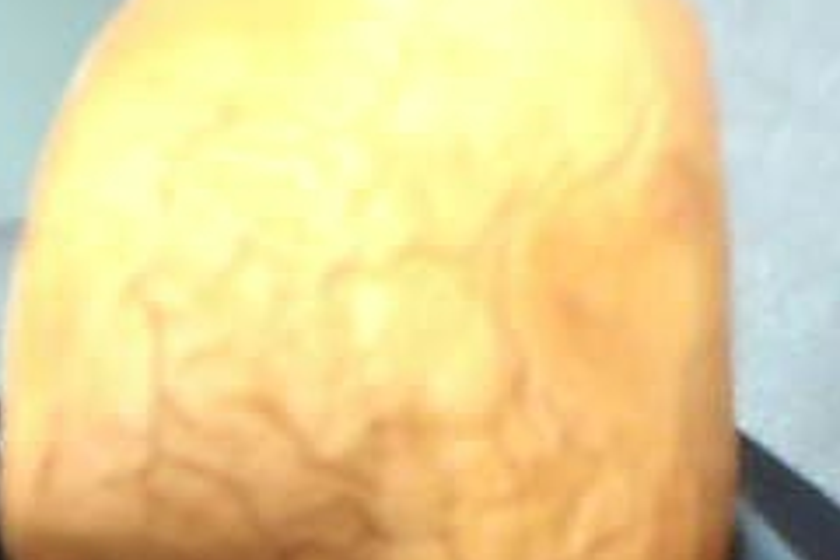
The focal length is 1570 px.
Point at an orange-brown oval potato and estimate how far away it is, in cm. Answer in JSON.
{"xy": [369, 376], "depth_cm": 8.7}
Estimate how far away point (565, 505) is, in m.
0.088
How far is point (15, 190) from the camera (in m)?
0.329
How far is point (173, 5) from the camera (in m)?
0.101
